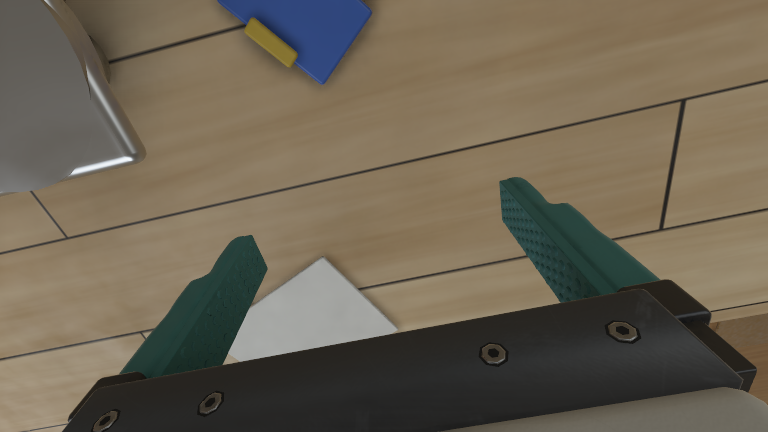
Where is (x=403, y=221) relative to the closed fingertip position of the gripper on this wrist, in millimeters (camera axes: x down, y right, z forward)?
(-1, 18, 100)

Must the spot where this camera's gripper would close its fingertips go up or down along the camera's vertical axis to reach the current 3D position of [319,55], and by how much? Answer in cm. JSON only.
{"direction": "up", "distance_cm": 9.7}

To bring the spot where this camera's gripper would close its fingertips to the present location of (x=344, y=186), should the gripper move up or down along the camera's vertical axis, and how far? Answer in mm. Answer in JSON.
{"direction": "up", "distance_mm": 26}

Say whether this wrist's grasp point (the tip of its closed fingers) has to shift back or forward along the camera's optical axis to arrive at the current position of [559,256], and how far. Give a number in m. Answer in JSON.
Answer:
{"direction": "back", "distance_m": 0.055}

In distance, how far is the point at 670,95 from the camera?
21.5 cm

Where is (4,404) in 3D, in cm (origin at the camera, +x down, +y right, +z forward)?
(18.9, -38.1, 33.9)

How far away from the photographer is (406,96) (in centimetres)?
21.2

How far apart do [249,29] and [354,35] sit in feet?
0.187

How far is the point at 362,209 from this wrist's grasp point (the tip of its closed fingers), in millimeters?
96

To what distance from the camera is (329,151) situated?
22.7cm

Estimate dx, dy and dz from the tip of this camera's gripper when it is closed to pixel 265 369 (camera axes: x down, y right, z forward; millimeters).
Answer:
(24, -19, -88)

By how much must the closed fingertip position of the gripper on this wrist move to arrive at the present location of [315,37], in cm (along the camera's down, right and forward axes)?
(-10.5, -3.5, 3.7)

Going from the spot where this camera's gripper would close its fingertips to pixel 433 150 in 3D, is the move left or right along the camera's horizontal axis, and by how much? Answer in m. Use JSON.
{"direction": "right", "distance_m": 0.037}

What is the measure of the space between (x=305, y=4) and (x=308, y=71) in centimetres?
3.3

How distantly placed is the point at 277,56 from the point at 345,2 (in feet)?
0.156

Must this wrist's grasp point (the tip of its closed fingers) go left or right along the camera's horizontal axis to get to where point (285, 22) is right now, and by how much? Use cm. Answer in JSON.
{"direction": "left", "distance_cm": 5.1}

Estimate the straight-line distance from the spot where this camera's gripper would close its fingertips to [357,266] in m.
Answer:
0.125

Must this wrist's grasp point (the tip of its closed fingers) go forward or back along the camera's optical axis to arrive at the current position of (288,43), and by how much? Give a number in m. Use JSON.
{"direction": "forward", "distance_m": 0.038}

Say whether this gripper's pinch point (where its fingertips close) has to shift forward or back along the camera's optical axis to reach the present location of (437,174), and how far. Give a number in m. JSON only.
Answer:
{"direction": "forward", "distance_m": 0.084}

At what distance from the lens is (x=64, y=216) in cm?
24.5
